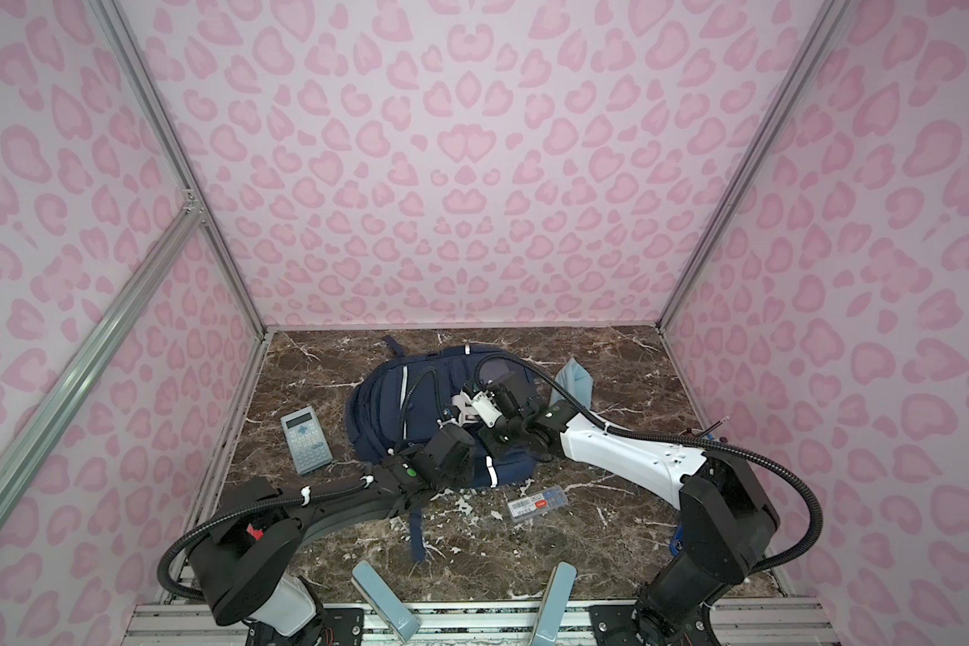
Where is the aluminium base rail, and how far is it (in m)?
(495, 643), 0.737 m
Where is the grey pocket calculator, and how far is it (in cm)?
(309, 449), 97.0 cm
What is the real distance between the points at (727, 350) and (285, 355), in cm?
113.2
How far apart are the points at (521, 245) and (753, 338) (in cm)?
56.0
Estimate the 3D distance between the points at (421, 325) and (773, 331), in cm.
83.8
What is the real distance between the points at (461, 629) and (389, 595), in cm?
14.4
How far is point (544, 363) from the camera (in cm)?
114.1
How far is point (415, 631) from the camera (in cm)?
73.7
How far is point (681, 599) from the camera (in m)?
0.590
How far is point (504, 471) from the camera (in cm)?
86.5
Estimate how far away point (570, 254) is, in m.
1.094
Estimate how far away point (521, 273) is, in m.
1.134
